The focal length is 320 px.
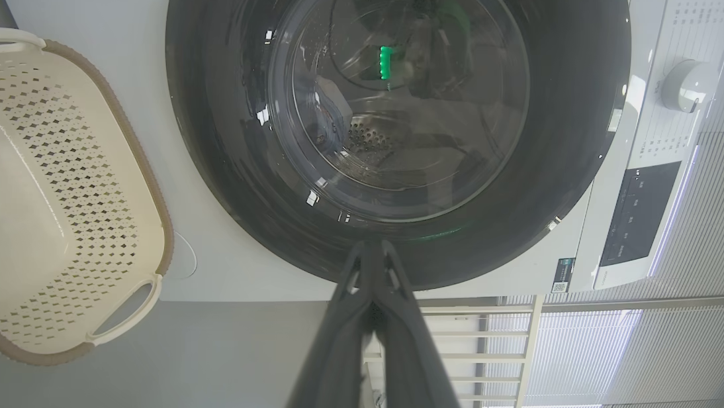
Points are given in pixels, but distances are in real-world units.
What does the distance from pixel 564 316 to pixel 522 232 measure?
0.474 metres

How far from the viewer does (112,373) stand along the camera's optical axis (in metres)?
0.499

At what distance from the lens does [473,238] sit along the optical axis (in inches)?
15.98

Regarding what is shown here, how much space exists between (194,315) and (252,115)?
52.3cm

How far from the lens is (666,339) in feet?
2.270

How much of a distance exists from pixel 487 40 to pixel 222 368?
85.6 centimetres

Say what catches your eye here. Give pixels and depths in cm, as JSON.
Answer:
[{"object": "basket", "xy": [38, 211], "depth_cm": 42.6}, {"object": "door", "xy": [224, 179], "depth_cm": 39.7}]

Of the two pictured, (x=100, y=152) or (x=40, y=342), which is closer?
(x=40, y=342)

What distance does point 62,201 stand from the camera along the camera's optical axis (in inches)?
17.46

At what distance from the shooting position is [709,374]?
725 millimetres

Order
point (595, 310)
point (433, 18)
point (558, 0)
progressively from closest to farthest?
point (558, 0), point (433, 18), point (595, 310)

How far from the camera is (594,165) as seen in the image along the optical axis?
13.14 inches

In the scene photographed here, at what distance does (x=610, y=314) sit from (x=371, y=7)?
31.38 inches

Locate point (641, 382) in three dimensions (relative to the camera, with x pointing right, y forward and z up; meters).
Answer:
(0.756, 0.776, -0.483)

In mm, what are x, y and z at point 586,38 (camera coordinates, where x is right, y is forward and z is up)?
(215, 292, 159)

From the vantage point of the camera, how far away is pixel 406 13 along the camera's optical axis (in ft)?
1.137

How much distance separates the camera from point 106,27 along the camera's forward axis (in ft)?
1.228
